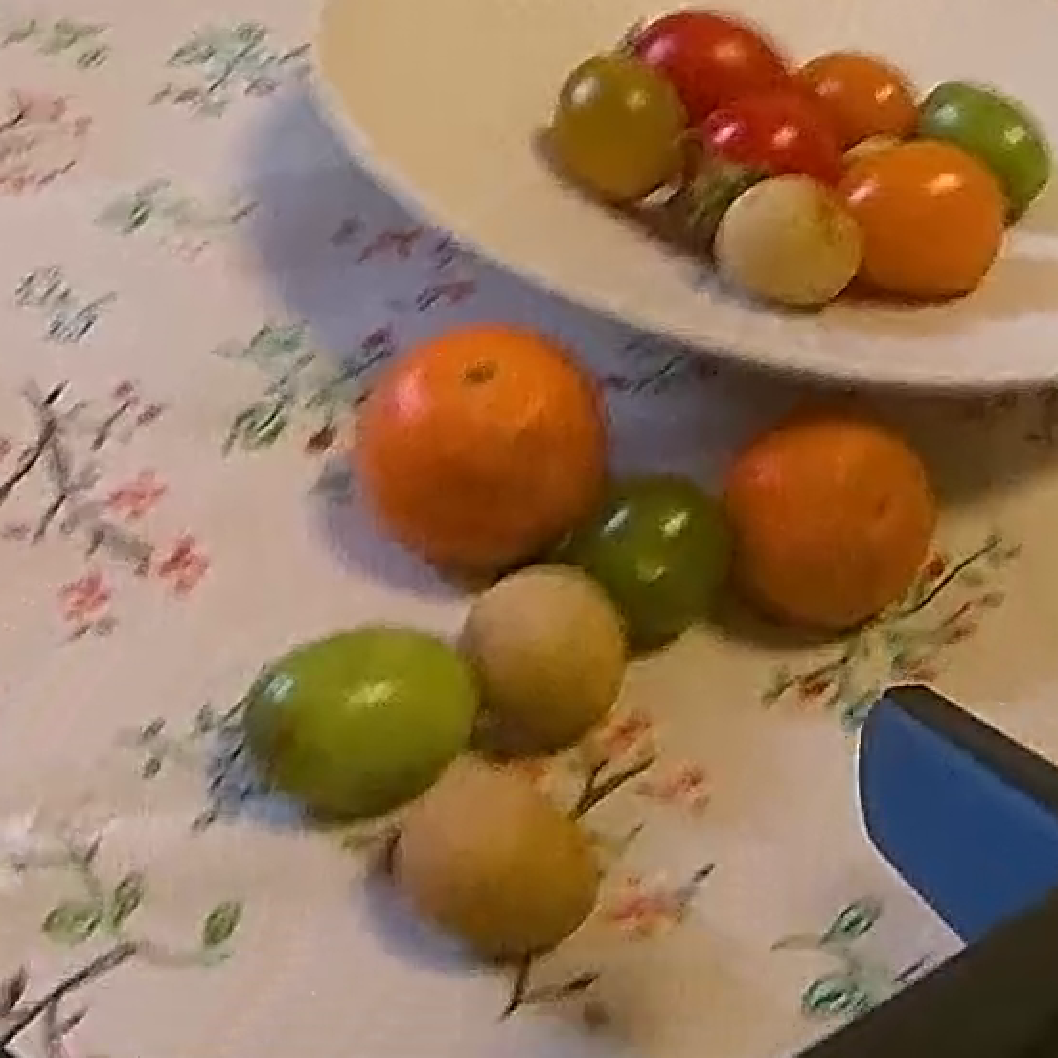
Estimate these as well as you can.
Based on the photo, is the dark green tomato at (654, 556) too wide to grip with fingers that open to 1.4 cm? yes
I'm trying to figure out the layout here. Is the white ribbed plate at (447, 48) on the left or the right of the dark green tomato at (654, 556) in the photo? left
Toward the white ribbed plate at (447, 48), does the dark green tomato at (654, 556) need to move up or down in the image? up
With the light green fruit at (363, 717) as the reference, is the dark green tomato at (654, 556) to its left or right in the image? right
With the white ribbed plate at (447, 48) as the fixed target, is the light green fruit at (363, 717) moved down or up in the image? up
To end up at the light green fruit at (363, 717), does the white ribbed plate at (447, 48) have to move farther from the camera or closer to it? closer
